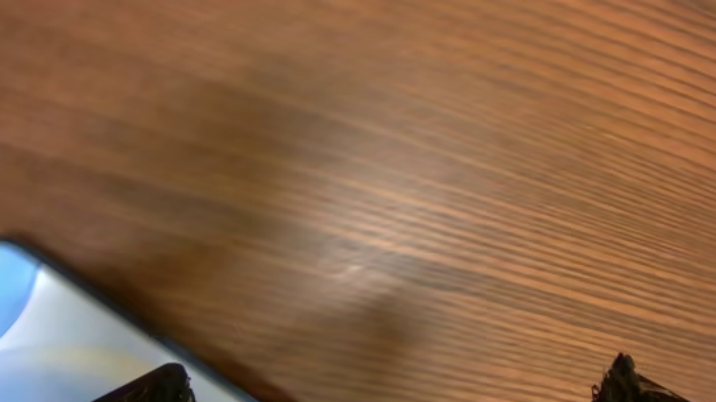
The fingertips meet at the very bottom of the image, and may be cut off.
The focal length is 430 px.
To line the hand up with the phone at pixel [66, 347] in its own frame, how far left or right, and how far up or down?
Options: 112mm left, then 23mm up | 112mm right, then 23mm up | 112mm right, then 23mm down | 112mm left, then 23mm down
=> 112mm left, then 23mm down
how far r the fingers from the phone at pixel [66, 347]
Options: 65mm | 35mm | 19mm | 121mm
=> 121mm
